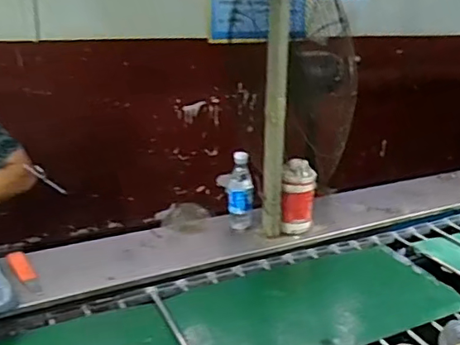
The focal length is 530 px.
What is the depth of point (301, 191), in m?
1.338
